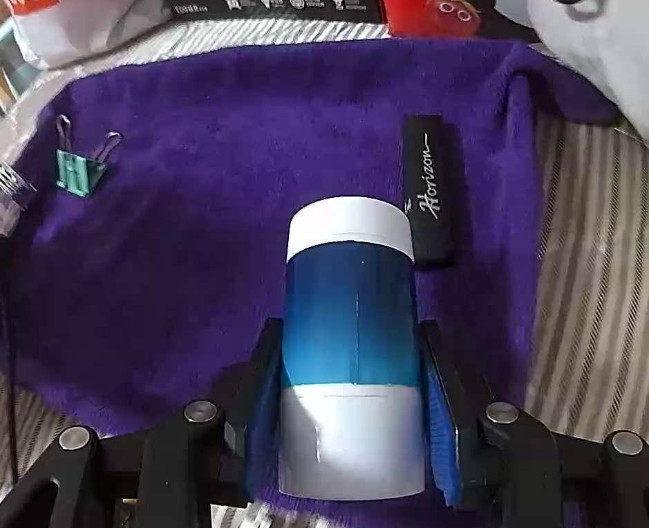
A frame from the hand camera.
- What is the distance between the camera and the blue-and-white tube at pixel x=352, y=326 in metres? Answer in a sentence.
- It's 0.093 m away.
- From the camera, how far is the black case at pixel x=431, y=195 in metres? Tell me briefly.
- 0.174 m.
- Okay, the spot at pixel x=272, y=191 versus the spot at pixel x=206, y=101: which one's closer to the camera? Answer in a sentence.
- It looks like the spot at pixel x=272, y=191 is nearer.
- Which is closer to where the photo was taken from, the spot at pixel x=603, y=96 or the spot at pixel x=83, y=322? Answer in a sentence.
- The closer one is the spot at pixel x=603, y=96.
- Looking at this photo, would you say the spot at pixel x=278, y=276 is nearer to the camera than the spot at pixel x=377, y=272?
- no
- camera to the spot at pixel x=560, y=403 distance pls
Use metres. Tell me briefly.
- Around 0.139 m.
